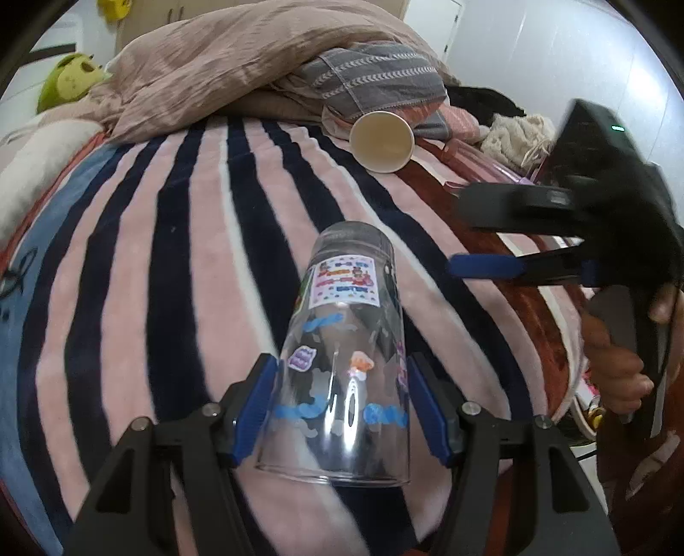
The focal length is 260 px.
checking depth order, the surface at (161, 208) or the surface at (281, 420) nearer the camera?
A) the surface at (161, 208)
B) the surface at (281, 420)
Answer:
B
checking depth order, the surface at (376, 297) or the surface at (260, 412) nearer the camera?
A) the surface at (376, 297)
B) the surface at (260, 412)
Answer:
B
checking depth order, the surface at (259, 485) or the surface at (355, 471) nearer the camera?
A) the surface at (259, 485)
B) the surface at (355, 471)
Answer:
B
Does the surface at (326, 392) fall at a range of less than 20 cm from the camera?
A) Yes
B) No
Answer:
A
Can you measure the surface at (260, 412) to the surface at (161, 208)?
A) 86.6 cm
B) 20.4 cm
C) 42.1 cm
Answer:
B
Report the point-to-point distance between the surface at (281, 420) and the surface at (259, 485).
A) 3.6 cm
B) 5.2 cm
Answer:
B
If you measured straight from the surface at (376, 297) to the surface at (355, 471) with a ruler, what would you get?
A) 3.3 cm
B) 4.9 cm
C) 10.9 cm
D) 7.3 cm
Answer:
D
